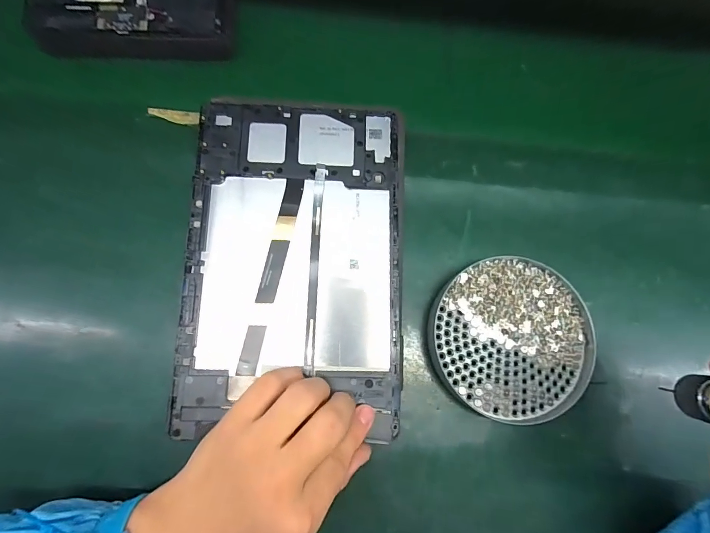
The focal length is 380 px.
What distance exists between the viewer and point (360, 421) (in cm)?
24.1

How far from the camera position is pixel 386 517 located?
0.27 meters

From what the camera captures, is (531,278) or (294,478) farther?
(531,278)

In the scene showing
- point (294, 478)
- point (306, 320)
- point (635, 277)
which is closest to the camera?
point (294, 478)

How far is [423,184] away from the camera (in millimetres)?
301

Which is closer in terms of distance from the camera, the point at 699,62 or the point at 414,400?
the point at 414,400

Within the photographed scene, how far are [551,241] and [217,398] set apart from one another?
275 millimetres

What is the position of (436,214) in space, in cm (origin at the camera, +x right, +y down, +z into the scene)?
(6.4, -4.1, 29.9)

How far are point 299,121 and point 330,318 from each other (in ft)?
0.49

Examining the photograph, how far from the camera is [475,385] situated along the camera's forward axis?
0.27 metres

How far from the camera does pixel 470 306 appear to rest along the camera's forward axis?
27.6cm

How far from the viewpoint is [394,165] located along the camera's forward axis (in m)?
0.29

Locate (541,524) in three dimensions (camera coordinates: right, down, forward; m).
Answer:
(0.134, 0.184, 0.276)

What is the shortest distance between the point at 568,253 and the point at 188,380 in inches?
11.70

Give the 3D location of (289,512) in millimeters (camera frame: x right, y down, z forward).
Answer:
(-31, 118, 185)

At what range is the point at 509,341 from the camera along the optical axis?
10.79 inches

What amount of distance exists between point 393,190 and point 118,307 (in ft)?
1.05

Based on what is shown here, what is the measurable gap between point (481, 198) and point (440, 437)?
18.4cm

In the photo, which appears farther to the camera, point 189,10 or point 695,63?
point 695,63

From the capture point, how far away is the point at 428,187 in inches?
11.86

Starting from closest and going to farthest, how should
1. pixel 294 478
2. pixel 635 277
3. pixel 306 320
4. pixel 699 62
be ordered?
pixel 294 478 < pixel 306 320 < pixel 635 277 < pixel 699 62

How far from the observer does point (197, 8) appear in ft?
0.95

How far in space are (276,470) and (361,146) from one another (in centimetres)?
22.0
